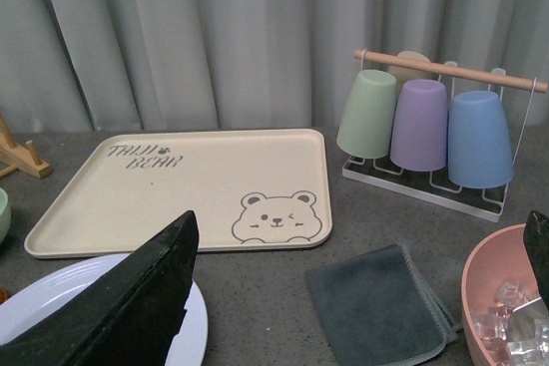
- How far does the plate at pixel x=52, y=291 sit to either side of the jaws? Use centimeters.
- Left: 28.7 centimeters
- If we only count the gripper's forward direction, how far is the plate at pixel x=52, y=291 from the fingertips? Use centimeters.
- Approx. 19.4 centimeters
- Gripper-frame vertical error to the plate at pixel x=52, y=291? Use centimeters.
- Down: 27.9 centimeters
